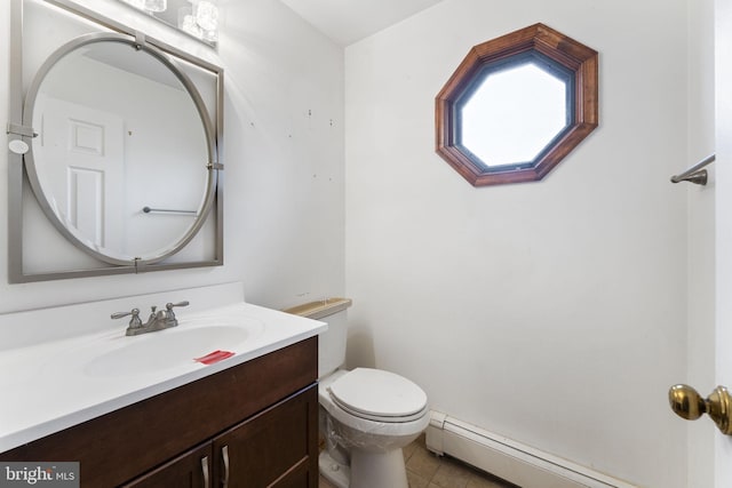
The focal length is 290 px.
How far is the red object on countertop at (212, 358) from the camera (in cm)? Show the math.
Edges: (198, 362), (231, 351)
Actual span: about 8.9 cm
Span in pixels = sqrt((231 - 198)^2 + (362 - 351)^2) = 35 px
Depth = focal length * actual span / span in pixels = 290 * 8.9 / 35 = 73.7 cm
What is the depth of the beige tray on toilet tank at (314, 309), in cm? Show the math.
Edges: (291, 314), (351, 299)
Actual span: about 31.6 cm
Span in pixels = sqrt((351 - 291)^2 + (314 - 299)^2) = 62 px
Depth = focal length * actual span / span in pixels = 290 * 31.6 / 62 = 147.8 cm
